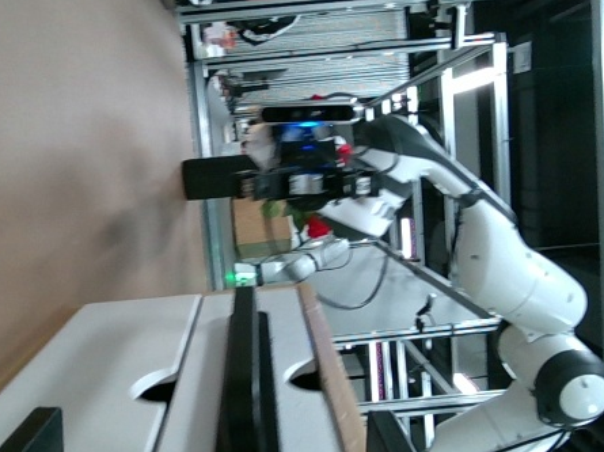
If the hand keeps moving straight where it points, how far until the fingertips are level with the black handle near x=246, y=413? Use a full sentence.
Along where the gripper points, the separation between its tips and the black handle near x=246, y=413 is 3.5 centimetres.
